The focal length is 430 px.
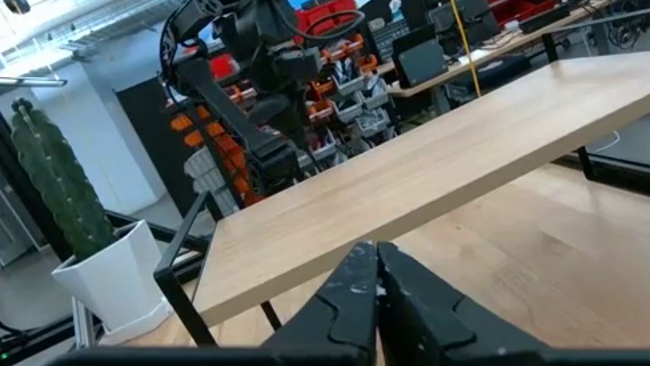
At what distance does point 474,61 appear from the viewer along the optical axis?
2547mm

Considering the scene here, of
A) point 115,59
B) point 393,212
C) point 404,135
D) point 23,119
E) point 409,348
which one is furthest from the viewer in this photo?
point 115,59

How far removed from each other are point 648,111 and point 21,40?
16.521 ft

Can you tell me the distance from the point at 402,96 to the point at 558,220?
2.189 meters

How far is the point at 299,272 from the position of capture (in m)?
0.261

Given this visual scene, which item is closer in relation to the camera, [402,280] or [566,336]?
[402,280]

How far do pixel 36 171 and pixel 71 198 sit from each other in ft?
0.198

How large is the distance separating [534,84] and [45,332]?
35.50 inches

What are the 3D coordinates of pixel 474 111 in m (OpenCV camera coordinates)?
(0.140, -0.067, 0.402)

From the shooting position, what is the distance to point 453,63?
2.743 metres

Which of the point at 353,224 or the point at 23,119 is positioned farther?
the point at 23,119

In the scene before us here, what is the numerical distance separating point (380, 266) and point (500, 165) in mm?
206

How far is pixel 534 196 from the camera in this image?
0.519m

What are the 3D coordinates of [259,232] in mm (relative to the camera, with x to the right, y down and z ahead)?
(-53, 40, 347)

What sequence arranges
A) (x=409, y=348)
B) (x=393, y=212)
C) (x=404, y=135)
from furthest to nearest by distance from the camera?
(x=404, y=135) → (x=393, y=212) → (x=409, y=348)

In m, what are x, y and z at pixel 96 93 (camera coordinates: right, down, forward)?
(-2.322, -0.905, 4.376)

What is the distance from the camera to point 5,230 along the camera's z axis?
13.946 ft

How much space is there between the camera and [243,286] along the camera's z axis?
26.5cm

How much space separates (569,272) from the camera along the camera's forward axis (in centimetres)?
37.2

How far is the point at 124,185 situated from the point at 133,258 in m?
4.326

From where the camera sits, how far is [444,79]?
8.295 ft

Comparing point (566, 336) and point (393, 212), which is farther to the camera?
point (566, 336)

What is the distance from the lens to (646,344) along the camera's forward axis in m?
0.279
